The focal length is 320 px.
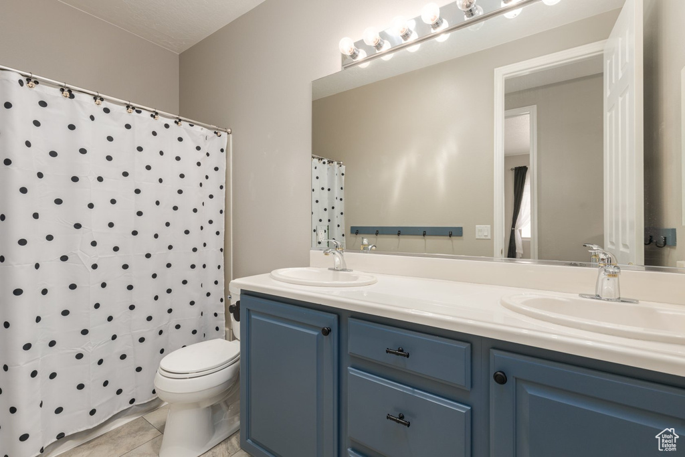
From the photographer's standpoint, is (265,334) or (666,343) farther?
(265,334)

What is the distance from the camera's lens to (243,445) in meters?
1.53

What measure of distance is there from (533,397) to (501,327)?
0.59 ft

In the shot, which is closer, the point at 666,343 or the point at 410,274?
the point at 666,343

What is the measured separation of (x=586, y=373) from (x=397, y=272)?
94cm

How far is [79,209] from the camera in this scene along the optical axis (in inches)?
64.1

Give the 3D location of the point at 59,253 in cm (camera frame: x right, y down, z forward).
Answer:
(-139, 12, 157)

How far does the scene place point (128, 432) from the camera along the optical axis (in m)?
1.77

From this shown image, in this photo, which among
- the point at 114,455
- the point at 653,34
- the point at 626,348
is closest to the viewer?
the point at 626,348

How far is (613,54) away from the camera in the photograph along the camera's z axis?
1.14 m

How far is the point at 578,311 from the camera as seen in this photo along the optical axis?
1.05m

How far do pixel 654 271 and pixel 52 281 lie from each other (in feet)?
8.17

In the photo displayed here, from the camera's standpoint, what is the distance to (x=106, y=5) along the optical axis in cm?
214

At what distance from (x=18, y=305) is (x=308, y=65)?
189 cm

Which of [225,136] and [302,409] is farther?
[225,136]

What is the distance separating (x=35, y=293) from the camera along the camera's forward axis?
149 cm

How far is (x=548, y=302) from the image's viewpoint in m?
1.08

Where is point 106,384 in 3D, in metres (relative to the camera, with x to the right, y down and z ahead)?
(-1.29, 0.85, 1.75)

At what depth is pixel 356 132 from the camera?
177cm

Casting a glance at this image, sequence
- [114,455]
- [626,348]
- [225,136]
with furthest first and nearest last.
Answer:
[225,136] > [114,455] > [626,348]

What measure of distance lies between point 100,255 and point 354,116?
156 centimetres

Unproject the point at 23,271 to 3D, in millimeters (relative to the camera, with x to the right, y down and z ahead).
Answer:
(-1436, 195, 1439)

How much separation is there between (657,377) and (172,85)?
3358mm
